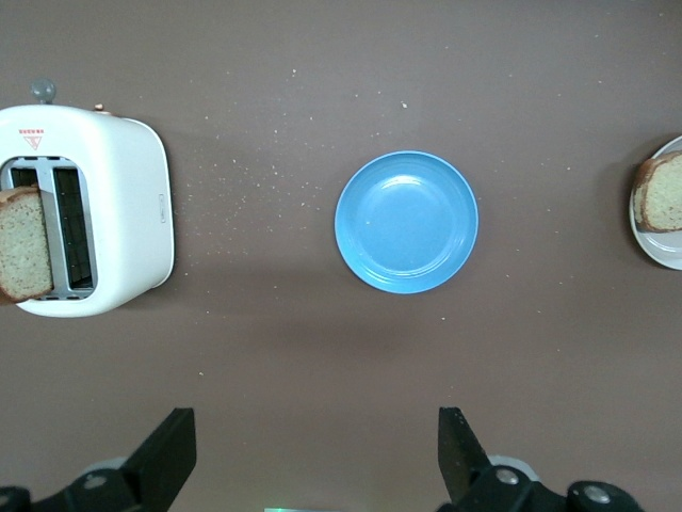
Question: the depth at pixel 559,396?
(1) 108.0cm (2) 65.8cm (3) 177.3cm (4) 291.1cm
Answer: (2)

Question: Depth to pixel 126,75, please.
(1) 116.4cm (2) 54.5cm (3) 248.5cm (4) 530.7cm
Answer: (2)

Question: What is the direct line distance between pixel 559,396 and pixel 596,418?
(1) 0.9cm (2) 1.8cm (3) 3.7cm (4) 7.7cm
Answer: (4)

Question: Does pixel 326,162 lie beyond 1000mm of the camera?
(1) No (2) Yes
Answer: (1)

